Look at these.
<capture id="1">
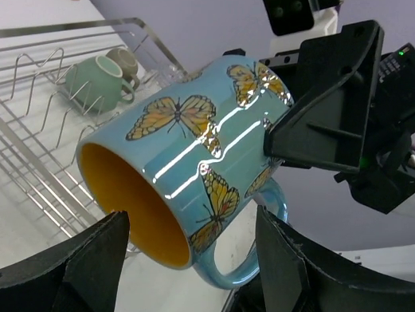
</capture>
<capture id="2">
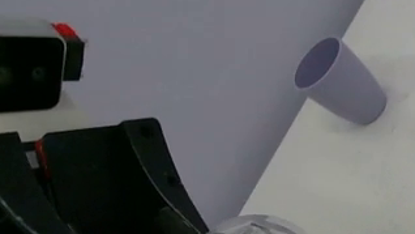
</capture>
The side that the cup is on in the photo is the right.
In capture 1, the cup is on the left.
